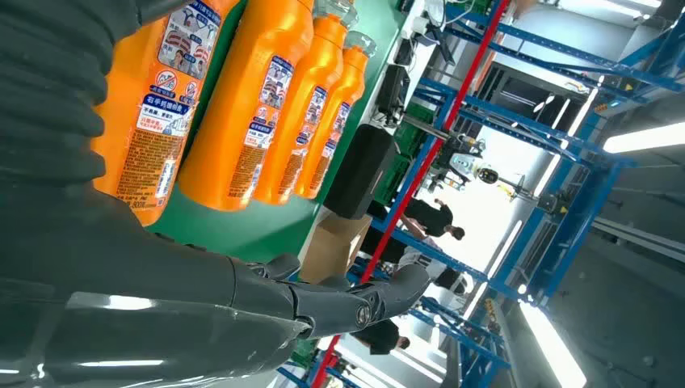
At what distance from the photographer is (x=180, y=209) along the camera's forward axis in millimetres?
445

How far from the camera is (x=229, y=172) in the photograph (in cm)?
38.2

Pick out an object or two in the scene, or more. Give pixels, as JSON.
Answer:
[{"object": "labels", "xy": [174, 73]}]

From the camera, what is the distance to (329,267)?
107.6cm

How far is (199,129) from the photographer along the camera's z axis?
38.1 cm

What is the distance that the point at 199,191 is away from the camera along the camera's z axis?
0.382m
